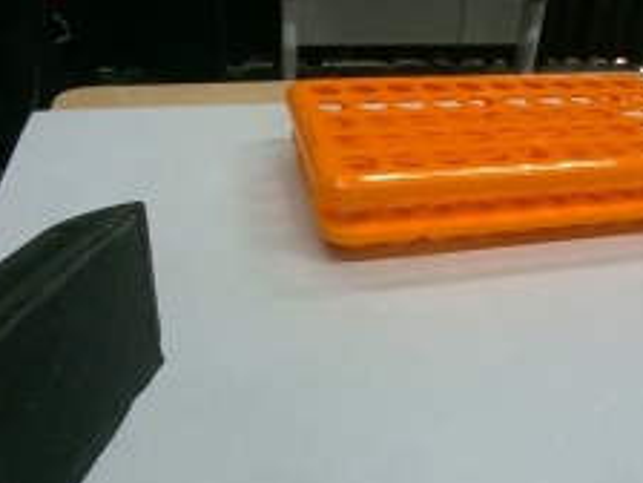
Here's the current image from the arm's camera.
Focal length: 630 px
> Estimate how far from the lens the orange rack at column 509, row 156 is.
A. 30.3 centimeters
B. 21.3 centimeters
A
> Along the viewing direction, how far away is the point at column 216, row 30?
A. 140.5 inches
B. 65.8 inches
B
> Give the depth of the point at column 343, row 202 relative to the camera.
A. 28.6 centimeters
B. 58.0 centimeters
A
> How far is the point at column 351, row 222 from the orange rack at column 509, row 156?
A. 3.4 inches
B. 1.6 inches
A
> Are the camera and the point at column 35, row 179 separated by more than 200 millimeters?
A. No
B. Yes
B
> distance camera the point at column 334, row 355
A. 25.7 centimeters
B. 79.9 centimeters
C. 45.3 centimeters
A
